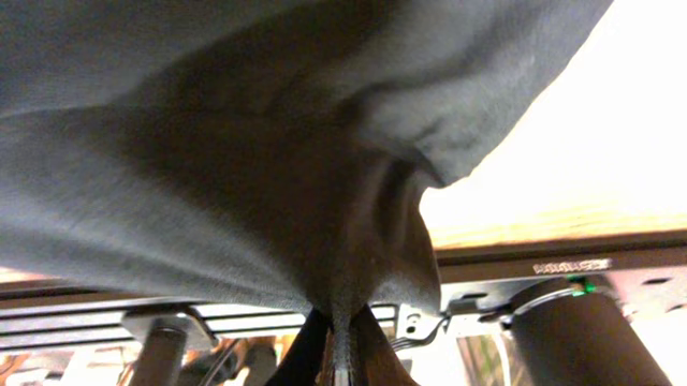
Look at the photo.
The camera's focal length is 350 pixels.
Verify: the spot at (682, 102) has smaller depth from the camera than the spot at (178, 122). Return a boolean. False
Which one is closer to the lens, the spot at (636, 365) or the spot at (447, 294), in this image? The spot at (636, 365)
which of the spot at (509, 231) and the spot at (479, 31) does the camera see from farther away The spot at (509, 231)
